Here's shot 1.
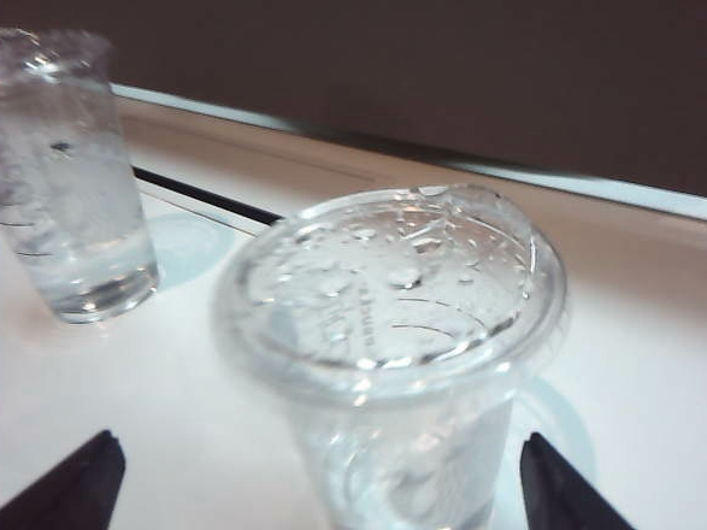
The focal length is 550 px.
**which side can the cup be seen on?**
left

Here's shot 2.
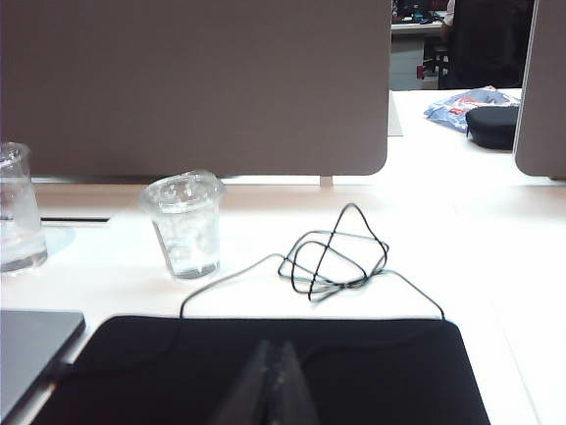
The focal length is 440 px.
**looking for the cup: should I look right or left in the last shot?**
left

